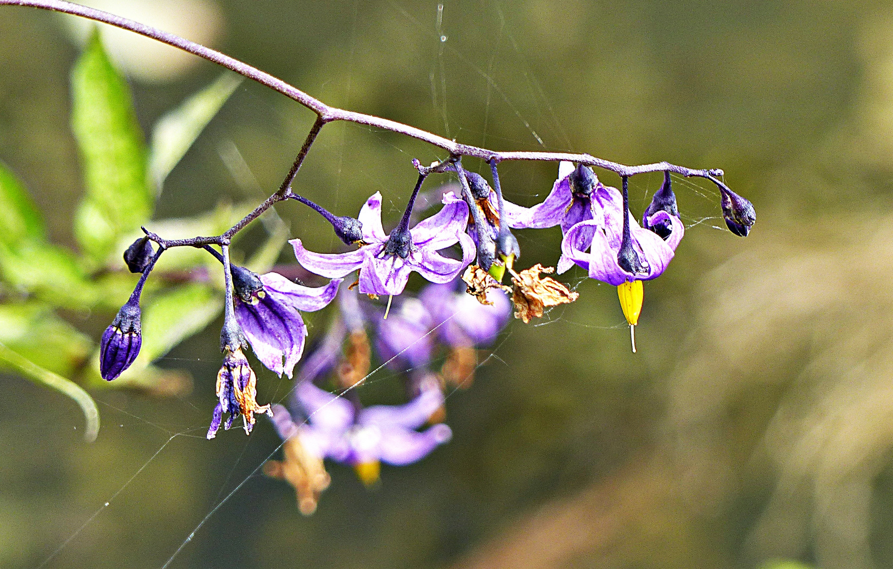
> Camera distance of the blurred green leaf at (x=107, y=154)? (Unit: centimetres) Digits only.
8.1
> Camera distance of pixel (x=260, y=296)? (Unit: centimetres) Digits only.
5.9
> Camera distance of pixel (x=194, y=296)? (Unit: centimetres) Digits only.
8.2
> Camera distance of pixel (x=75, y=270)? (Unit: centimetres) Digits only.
8.2
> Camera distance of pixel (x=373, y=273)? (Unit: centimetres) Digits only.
5.6
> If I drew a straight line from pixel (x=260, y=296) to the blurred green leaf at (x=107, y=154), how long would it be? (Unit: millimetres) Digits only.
33
